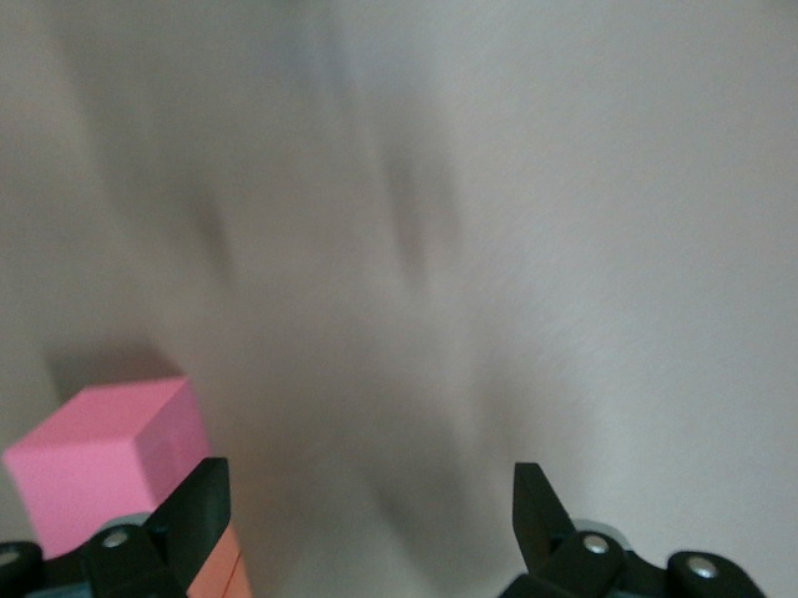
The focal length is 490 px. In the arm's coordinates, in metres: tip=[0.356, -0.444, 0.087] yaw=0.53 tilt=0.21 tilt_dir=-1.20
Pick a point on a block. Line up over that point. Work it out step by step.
Block: at (112, 454)
Spot straight below the gripper: (389, 369)
Offset right in the picture ≈ -0.118 m
Offset up in the picture ≈ -0.013 m
Picture right, in the arm's axes = (cos(yaw), sin(yaw)) = (cos(0.53), sin(0.53)) = (0.863, 0.506)
Picture up, in the arm's axes = (-sin(yaw), cos(yaw)) = (-0.506, 0.863)
Move = offset right × picture right + offset up × picture up = -0.118 × (0.863, 0.506) + (-0.013) × (-0.506, 0.863) = (-0.095, -0.071) m
Goal = tip + move = (0.356, -0.444) + (-0.095, -0.071) = (0.261, -0.515) m
Length of the move = √((-0.095)² + (-0.071)²) = 0.119 m
Lined up before the move (within 0.02 m)? 0.119 ≥ 0.02, so no
